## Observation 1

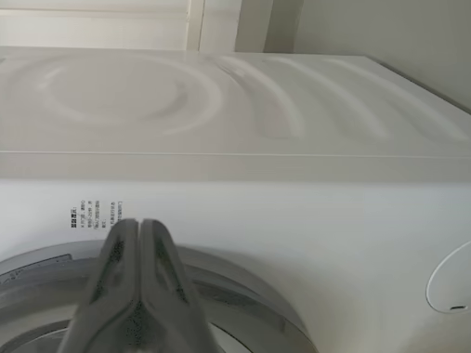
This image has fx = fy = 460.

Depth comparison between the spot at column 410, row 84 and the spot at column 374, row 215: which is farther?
the spot at column 410, row 84
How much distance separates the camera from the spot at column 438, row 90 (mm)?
660 millimetres
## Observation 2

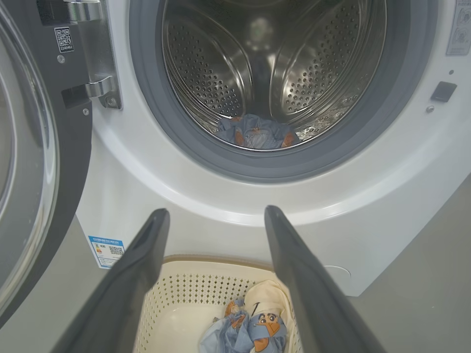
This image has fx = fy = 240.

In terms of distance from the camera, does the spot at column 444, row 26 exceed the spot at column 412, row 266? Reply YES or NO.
NO
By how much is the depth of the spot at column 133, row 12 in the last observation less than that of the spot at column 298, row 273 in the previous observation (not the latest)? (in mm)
223 millimetres
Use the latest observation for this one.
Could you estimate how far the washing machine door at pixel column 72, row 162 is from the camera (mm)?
243 millimetres
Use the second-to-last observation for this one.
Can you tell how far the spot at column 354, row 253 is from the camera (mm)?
453 millimetres
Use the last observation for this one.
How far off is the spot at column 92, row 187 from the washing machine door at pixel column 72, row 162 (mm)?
120 millimetres
